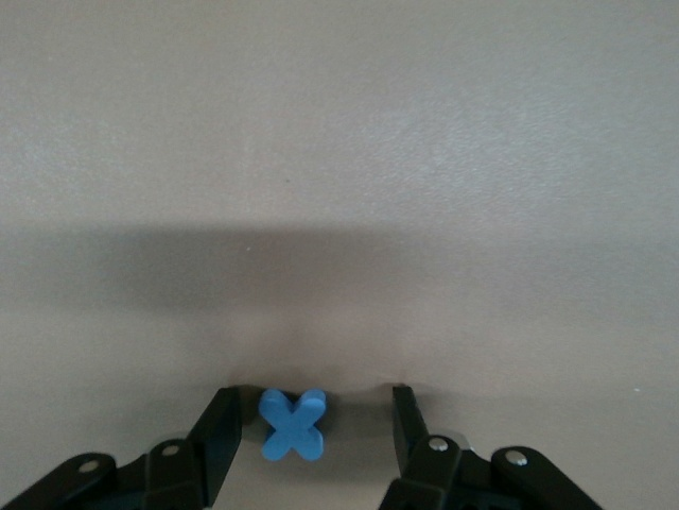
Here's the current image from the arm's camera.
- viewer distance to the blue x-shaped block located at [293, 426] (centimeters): 14.7
